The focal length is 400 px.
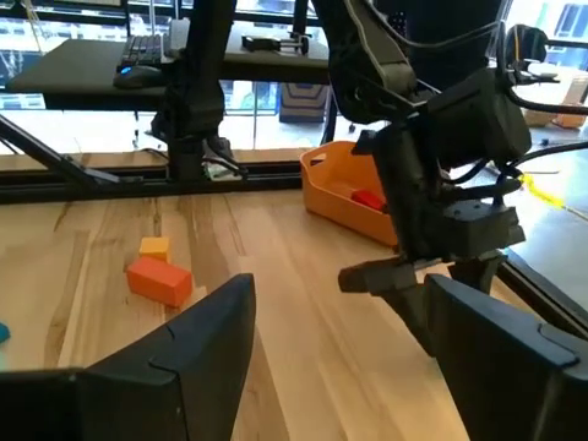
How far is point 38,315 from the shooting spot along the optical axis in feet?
1.272

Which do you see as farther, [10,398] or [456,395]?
[456,395]

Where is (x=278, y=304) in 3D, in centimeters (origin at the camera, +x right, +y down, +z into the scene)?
(-1.6, 9.0, 43.1)

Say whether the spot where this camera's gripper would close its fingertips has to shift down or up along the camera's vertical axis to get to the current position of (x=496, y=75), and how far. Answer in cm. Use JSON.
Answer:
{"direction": "up", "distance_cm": 13.1}

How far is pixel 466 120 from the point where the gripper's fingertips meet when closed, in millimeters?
255

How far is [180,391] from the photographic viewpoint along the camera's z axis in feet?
0.195

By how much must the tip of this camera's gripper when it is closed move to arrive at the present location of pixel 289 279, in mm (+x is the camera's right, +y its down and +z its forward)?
(-19, 50, 358)

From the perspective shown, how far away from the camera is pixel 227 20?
0.491 metres

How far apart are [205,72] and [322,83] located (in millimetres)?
540

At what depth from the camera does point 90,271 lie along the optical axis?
45.0 cm

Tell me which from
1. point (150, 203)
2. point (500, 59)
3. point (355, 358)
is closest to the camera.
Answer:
point (500, 59)

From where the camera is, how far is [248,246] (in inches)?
20.34

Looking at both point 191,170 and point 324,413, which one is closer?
point 324,413

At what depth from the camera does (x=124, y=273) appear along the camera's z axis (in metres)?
0.451

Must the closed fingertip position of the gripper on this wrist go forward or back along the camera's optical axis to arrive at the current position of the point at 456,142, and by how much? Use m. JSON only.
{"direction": "forward", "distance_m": 0.212}

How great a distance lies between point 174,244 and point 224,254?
0.066 meters

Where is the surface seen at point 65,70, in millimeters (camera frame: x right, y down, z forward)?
(-542, -356, 959)

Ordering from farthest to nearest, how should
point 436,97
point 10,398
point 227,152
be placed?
point 227,152
point 436,97
point 10,398

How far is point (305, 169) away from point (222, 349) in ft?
1.692

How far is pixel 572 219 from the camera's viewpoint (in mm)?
2591

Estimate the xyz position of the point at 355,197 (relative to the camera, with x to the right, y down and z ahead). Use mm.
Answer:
(99, -36, 636)

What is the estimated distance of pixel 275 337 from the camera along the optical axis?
1.276 ft

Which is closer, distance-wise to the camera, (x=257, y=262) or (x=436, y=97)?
(x=436, y=97)

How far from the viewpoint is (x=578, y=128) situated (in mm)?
4340

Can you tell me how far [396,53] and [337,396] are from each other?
31.8 cm

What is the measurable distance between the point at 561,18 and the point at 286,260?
4999 mm

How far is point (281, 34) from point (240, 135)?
81.26 inches
